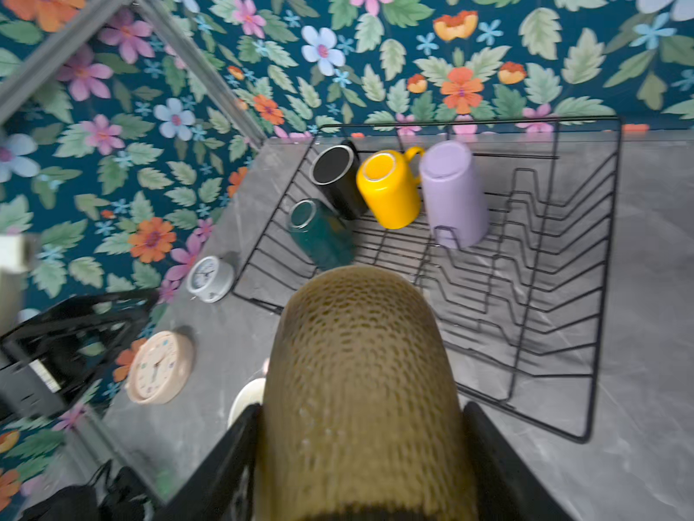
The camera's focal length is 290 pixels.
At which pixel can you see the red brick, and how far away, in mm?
No red brick in this image
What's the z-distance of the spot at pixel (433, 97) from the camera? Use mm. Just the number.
533
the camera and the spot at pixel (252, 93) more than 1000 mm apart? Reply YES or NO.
NO
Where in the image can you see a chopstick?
Chopstick not visible
